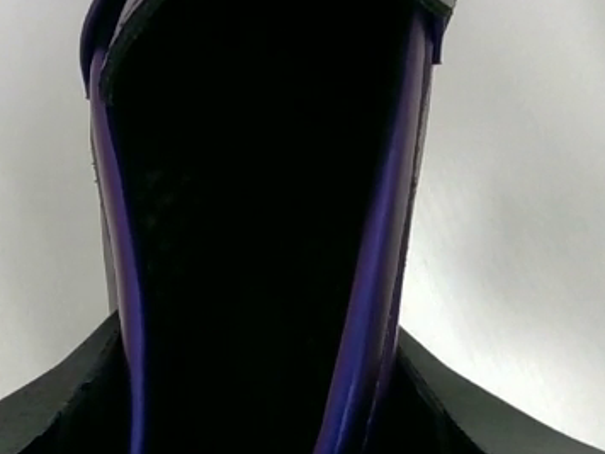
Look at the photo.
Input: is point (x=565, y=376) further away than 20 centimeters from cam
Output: yes
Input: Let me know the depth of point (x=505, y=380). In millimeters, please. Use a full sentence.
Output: Measured from the camera, point (x=505, y=380) is 323 millimeters away.
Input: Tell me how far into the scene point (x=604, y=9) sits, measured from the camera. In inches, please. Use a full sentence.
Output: Seen from the camera, point (x=604, y=9) lies at a depth of 14.2 inches.
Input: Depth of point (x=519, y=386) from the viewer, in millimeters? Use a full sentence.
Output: Point (x=519, y=386) is at a depth of 323 millimeters.
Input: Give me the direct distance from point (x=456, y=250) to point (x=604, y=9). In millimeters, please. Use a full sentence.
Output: The Euclidean distance from point (x=456, y=250) to point (x=604, y=9) measures 154 millimeters.
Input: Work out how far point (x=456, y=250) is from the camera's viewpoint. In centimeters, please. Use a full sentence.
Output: The camera is separated from point (x=456, y=250) by 33.0 centimeters.
